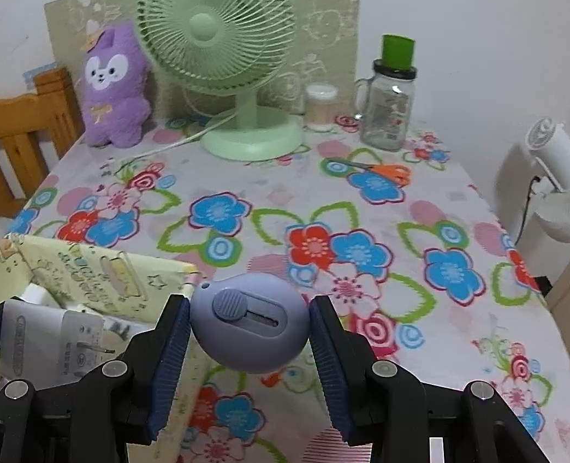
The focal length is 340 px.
1. How far off is the purple gadget at 249,330 from whoever took this picture? Reply in plain English.
The purple gadget at 249,330 is at a depth of 0.112 m.
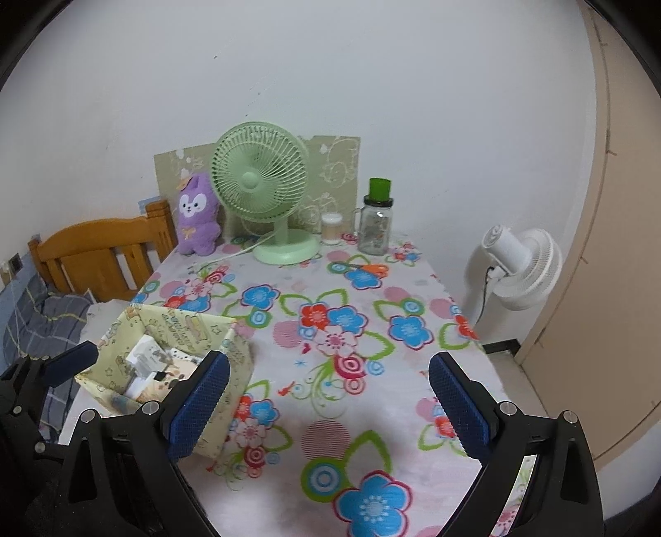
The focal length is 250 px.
2. How far off is point 488,173 from whoever took this picture? Reply in plain English.
Point 488,173 is at a depth of 0.641 m.
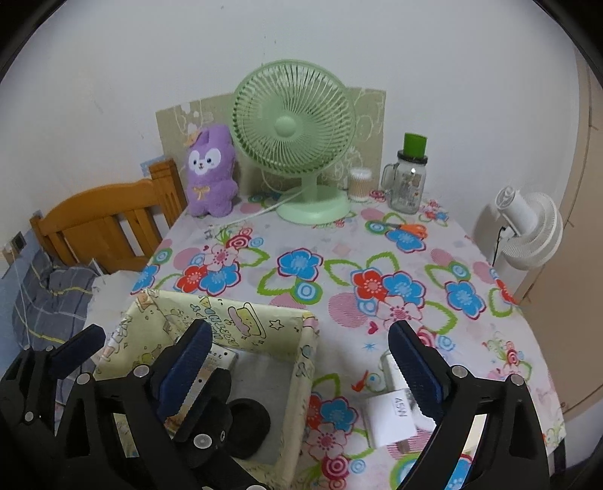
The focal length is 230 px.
3. How far off is the yellow box at 241,320 from whoever took this picture? Reply in plain English.
The yellow box at 241,320 is at a depth of 0.214 m.
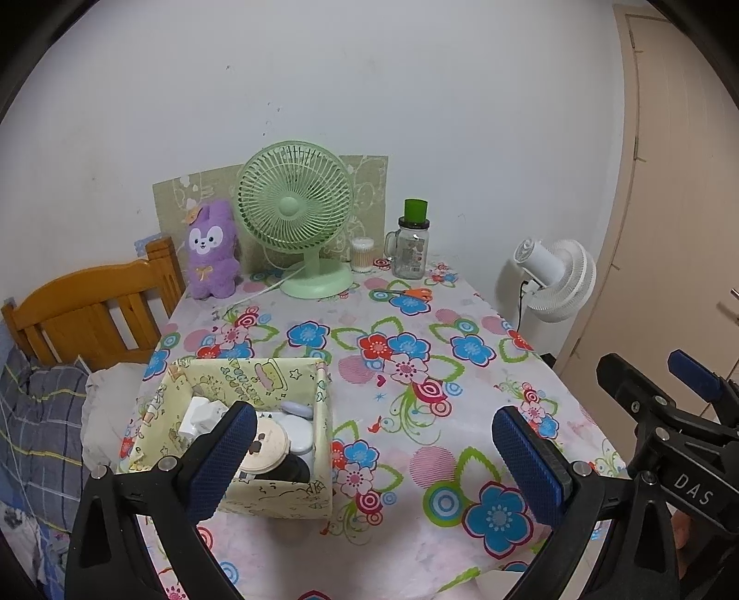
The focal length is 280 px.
4. How far off is the paper box at 259,383 from whoever took this picture? Reply in plain English.
The paper box at 259,383 is at a depth of 0.312 m.
